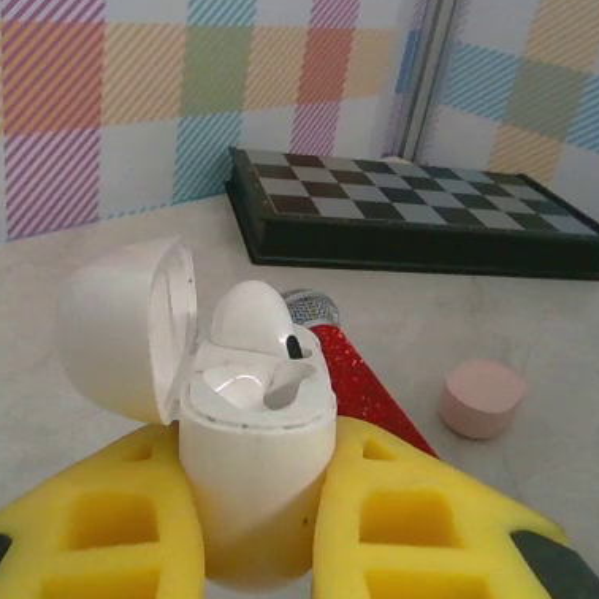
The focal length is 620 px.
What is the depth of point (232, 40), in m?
0.616
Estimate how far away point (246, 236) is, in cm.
55.4
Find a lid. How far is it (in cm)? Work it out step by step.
Pixel: (129, 306)
Edge pixels: (120, 412), (132, 246)
Size in the image = sqrt((132 - 120)**2 + (412 - 246)**2) = 166 px
Physical size ~ 2.1 cm
Distance = focal length * physical size / size in the image = 620 * 2.1 / 166 = 7.8 cm
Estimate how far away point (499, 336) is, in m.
0.475
